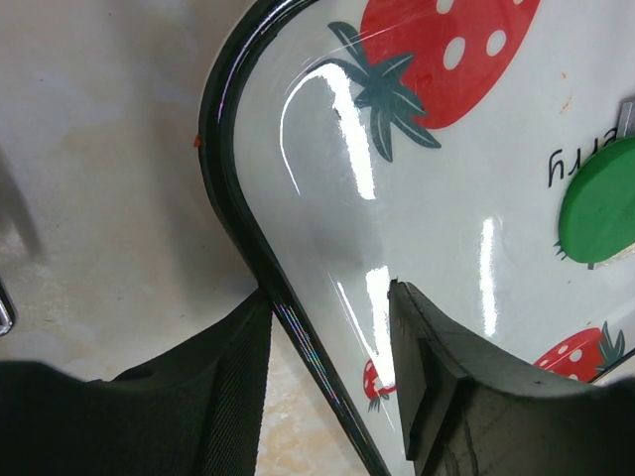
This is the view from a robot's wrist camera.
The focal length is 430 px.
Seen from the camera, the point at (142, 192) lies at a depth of 11.7cm.
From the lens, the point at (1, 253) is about 11.1cm away.
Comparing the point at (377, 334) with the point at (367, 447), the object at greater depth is the point at (367, 447).
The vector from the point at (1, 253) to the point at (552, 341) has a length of 25.3cm.
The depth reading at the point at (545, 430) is 4.7cm.
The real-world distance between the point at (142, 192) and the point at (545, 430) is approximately 10.6cm.
